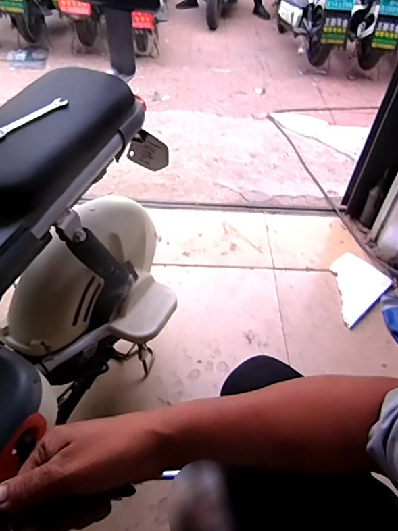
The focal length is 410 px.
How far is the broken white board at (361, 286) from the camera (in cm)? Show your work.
Edges: (391, 278), (346, 327)
Physical span ~ 20.5 cm
Span in pixels = sqrt((391 - 346)**2 + (327 - 278)**2) = 67 px
Distance = focal length * physical span / span in pixels = 410 * 20.5 / 67 = 125.4 cm
